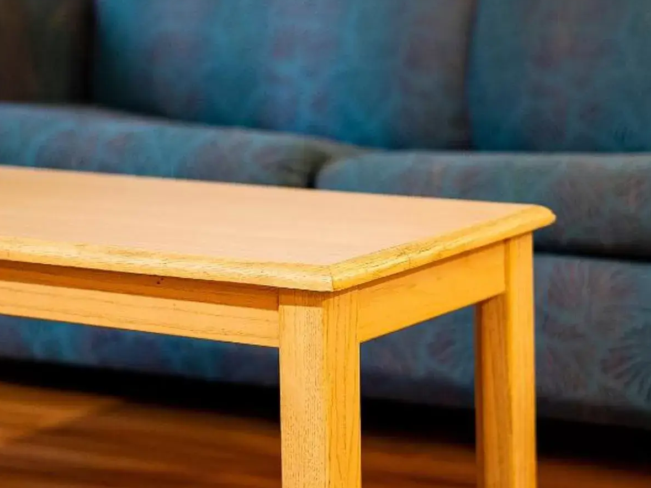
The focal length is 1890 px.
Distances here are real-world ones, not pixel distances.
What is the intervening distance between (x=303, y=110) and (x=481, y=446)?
1.28 metres

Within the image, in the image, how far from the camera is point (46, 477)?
2646 millimetres

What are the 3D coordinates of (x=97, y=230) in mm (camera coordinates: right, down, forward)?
(-252, -15, 2104)

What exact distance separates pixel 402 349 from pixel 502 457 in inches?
23.3

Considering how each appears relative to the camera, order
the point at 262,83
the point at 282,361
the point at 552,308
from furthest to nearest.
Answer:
the point at 262,83
the point at 552,308
the point at 282,361

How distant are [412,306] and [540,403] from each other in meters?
0.71

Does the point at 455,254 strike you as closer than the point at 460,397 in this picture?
Yes

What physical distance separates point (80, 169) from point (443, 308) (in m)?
1.08

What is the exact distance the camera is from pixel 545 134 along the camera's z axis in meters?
3.12

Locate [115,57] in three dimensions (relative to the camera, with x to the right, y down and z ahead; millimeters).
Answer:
(-397, -354, 3584)

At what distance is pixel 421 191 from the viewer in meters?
2.70

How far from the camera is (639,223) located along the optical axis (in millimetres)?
2528

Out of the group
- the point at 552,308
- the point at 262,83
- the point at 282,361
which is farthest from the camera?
the point at 262,83

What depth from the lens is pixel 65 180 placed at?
251 centimetres

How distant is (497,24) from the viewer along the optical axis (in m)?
3.19

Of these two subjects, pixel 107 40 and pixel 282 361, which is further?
pixel 107 40

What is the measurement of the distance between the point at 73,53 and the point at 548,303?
1.36m

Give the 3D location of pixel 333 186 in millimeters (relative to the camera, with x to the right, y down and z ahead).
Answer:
(11, -85, 2785)

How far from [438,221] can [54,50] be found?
1634mm

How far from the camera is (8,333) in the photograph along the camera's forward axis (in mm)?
3084

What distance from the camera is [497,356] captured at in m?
2.13

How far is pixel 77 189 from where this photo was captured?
2.43 metres

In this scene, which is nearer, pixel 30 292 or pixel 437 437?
pixel 30 292
